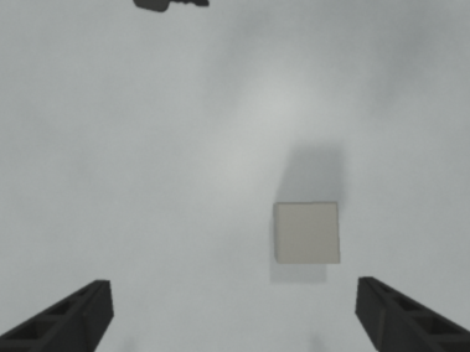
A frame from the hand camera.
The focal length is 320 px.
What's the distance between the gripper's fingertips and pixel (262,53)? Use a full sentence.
From the fingertips, the distance to pixel (262,53) comes to 6.9in.
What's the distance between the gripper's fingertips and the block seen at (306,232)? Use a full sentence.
From the fingertips, the distance to the block seen at (306,232) comes to 2.9in.
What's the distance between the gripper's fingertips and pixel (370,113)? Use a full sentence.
From the fingertips, the distance to pixel (370,113) comes to 6.5in.
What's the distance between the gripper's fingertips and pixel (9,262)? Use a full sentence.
From the fingertips, the distance to pixel (9,262) comes to 7.5in.
